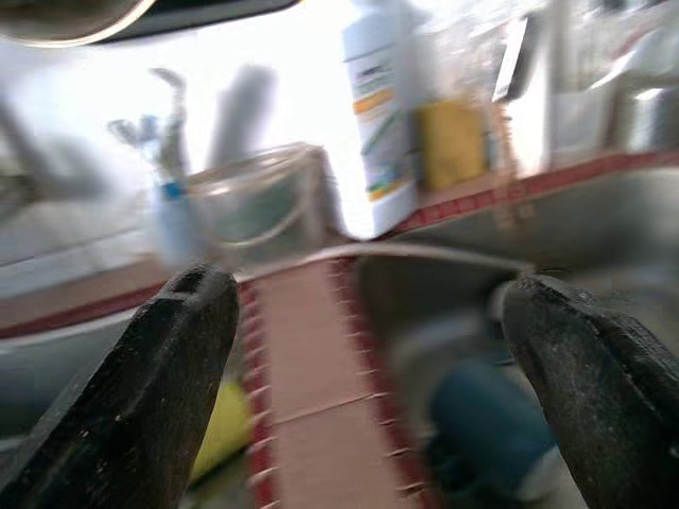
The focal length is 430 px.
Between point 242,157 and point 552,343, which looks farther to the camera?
point 242,157

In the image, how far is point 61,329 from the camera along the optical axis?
40.8 centimetres

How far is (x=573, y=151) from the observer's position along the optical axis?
465 millimetres

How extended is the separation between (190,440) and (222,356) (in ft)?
0.06

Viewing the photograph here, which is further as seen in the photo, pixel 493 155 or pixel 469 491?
pixel 493 155

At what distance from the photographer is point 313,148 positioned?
15.53 inches

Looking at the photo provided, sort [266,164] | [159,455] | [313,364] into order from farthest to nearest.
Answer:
[266,164] → [313,364] → [159,455]

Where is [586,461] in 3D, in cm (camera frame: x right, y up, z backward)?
(4.2, -3.6, -7.3)

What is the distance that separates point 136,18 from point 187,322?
1.185ft

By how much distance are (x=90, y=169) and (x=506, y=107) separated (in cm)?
42.8

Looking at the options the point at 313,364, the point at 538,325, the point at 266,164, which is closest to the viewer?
the point at 538,325

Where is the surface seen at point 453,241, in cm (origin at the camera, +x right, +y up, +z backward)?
(11.8, 1.3, -45.4)

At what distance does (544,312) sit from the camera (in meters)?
0.08

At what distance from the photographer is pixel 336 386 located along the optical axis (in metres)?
0.28

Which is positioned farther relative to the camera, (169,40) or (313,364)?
(169,40)

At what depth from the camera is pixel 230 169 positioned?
0.40 meters

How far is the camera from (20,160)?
414 mm

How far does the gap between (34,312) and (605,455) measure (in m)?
0.52

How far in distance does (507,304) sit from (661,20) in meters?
0.51

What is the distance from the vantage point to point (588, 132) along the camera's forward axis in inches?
18.02

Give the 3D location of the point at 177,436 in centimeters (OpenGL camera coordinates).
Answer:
(-2.8, -3.0, -7.0)

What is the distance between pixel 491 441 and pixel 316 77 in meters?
0.32

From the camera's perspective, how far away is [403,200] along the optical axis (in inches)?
16.63
